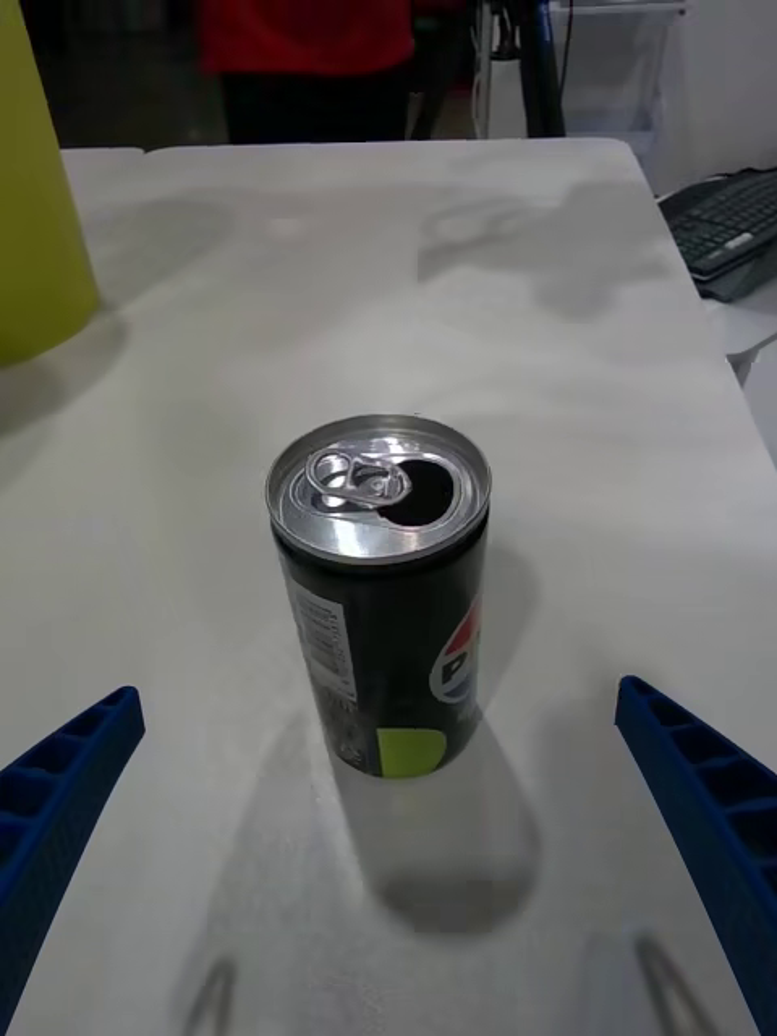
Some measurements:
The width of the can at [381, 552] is 47 mm.
